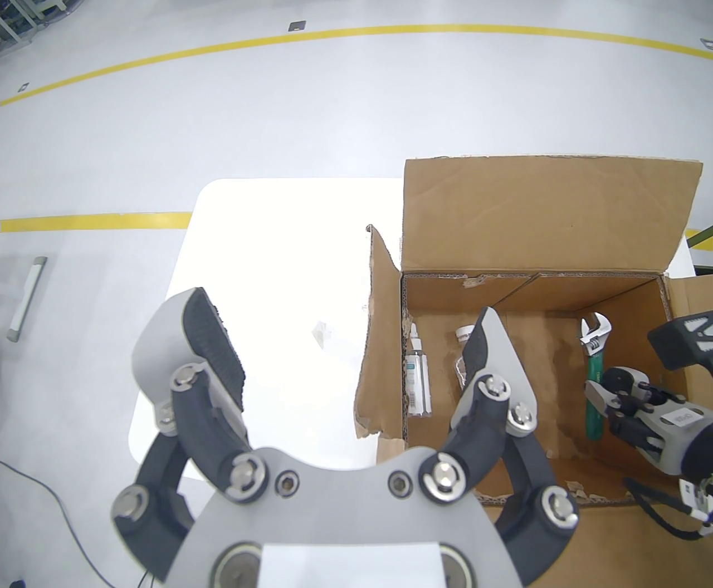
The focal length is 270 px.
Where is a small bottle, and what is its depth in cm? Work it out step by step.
Pixel: (416, 364)
Edges: (412, 322), (420, 416)
Size in the image = sqrt((420 - 412)^2 + (416 - 322)^2) = 94 px
Physical size: about 14.2 cm
Depth = focal length * physical size / size in the image = 270 * 14.2 / 94 = 40.8 cm
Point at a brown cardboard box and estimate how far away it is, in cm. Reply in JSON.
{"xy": [548, 241], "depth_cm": 28.1}
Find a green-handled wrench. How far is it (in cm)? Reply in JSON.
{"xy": [592, 339], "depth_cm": 30.6}
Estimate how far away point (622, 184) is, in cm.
24.3
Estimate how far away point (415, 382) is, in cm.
39.1
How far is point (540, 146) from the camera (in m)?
1.233
